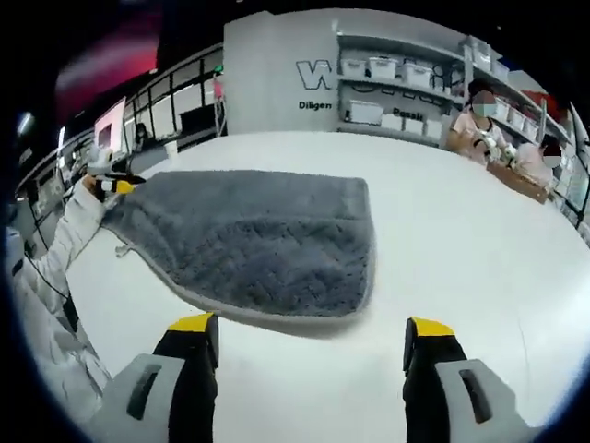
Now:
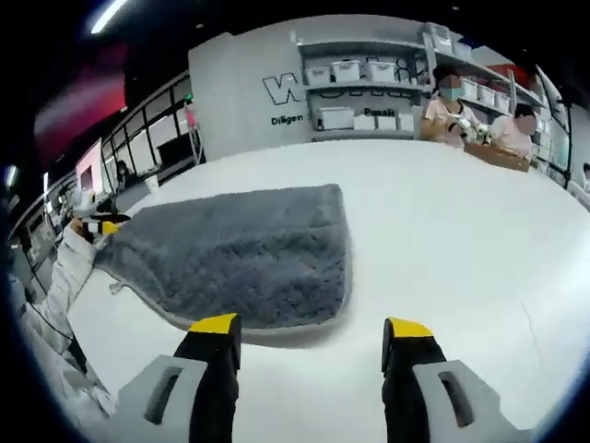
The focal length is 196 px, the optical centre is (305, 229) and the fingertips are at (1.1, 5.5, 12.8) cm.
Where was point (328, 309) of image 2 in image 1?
[349, 303]
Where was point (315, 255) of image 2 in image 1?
[339, 247]
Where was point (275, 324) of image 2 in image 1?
[295, 311]
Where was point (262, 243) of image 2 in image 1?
[286, 226]
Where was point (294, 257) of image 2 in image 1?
[318, 245]
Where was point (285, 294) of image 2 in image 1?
[306, 282]
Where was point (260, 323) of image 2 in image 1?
[278, 309]
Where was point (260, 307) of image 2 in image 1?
[280, 294]
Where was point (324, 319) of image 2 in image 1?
[344, 313]
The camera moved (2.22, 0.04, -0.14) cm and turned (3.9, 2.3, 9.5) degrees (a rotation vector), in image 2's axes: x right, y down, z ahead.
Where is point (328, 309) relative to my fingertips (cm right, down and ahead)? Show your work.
Match in image 1: (349, 303)
Lens distortion: too large to triangulate
Depth by eye ≈ 15.1 cm
Right of the camera ≈ 1.9 cm
Down from the camera ≈ 6.6 cm
From the fingertips = (right, down, depth) − fingertips = (1.9, 6.6, 15.1) − (1.1, 5.5, 12.8) = (0.8, 1.1, 2.3) cm
Between the fingers? no
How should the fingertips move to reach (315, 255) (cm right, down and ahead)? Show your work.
Match in image 1: (339, 247)
Lens distortion: small
With the camera's turn undone = (339, 247) rotated by (-3.9, -2.3, -9.5) degrees = (335, 255)
Shift in x = 335 − 315 = 20 px
Pixels from centre = 335 − 305 = 30 px
Depth = (focal length × move right − pixels from centre × move ahead) / shift = (196 × 2.22 − 30 × (-0.14)) / 20 = (435.12 − (-4.2)) / 20 = 439.32 / 20 = 22.0 cm
Right of the camera = (x − centre x) × depth / focal length = (315 − 305) × 22.0 / 196 = 1.1 cm
Down from the camera = (y − centre y) × depth / focal length = (255 − 229) × 22.0 / 196 = 2.9 cm
From the fingertips = (right, down, depth) − fingertips = (1.1, 2.9, 22.0) − (1.1, 5.5, 12.8) = (0.0, -2.6, 9.2) cm
Between the fingers? no
